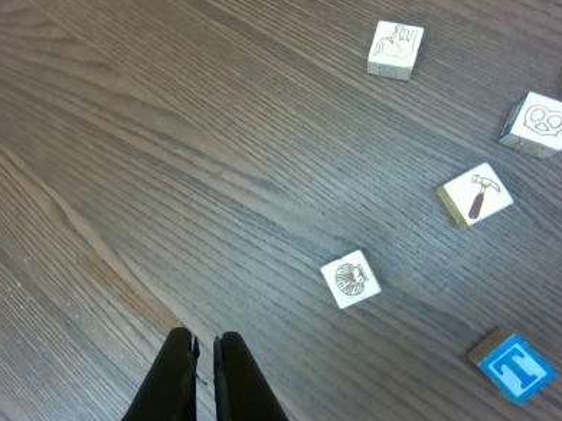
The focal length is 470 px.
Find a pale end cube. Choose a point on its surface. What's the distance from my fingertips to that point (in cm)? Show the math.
Where the fingertips would meet: at (216, 355), depth ≈ 9.5 cm
Pale end cube: at (543, 116), depth ≈ 28.3 cm
Forward = object depth − fingertip depth = 28.3 − 9.5 = 18.8 cm
Right of the fingertips ≈ 19.9 cm
Down from the fingertips ≈ -7.6 cm
Distance = √(forward² + right² + down²) = √(18.8² + 19.9² + (-7.6)²) = 28.4 cm
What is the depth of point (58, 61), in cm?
42.9
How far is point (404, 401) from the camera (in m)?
0.312
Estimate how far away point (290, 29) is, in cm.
36.9
